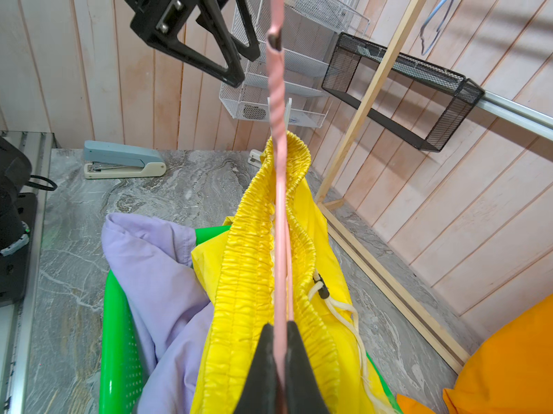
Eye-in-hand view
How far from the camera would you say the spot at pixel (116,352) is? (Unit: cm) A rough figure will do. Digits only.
22

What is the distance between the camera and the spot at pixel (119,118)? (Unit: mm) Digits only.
595

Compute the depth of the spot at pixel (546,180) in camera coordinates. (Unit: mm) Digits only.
427

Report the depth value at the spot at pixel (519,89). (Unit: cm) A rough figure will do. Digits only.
44

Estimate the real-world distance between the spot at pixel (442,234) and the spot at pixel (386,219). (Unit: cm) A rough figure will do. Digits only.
15

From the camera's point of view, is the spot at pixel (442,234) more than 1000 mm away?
No

